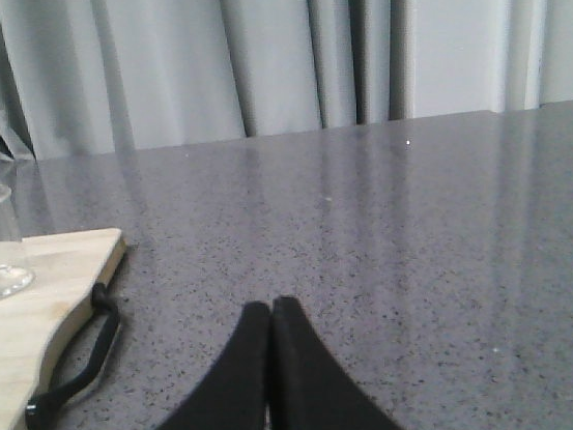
[request] Which one's nearer, the spot at pixel (25, 270) or the spot at pixel (91, 130)?
[reply] It looks like the spot at pixel (25, 270) is nearer.
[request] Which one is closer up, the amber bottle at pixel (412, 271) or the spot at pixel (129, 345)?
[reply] This image doesn't seem to have an amber bottle in it.
[request] How far is the spot at pixel (215, 344) away from the spot at pixel (18, 26)?
[reply] Roughly 548 mm in a straight line.
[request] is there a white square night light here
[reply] No
[request] At which pixel can you see a grey counter, and how far away, in mm?
[reply] (375, 220), 413 mm
